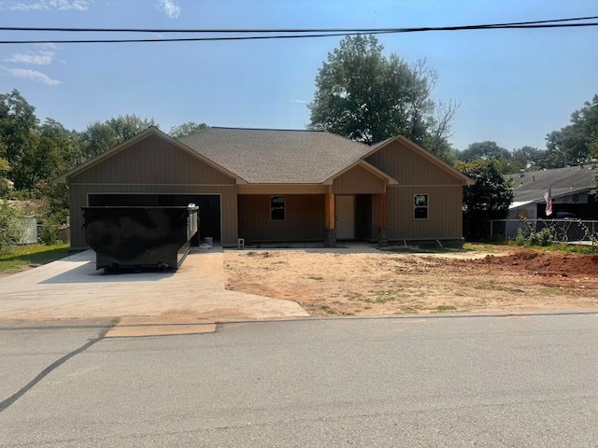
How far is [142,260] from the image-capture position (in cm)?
1172

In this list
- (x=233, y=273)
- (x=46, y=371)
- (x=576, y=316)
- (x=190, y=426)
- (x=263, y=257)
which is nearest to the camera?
(x=190, y=426)

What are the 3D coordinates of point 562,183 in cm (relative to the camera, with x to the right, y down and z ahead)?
(2028, -312, 3297)

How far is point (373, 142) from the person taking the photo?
141 feet

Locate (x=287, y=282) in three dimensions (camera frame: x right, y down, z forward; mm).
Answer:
(-295, 1476, 10852)

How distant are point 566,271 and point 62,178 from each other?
17904mm

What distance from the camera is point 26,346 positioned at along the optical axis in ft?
18.0

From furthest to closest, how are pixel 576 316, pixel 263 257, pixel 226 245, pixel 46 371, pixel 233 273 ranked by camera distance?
1. pixel 226 245
2. pixel 263 257
3. pixel 233 273
4. pixel 576 316
5. pixel 46 371

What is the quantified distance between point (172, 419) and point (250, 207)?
57.5 ft

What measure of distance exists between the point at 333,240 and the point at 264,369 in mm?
14789

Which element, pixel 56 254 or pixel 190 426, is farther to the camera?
pixel 56 254

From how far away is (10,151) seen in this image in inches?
1932

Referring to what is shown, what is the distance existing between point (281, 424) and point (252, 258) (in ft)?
39.6

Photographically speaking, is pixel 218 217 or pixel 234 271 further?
pixel 218 217

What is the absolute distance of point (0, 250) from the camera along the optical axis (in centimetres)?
1791

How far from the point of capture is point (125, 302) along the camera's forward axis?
27.0 ft

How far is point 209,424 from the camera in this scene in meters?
3.46

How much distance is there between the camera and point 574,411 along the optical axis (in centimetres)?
366

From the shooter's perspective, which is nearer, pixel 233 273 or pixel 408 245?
pixel 233 273

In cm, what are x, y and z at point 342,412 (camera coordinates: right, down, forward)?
(37, 161, 366)

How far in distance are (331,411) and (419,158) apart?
18.6 metres

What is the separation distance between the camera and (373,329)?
20.7ft

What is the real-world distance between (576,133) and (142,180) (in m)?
83.0
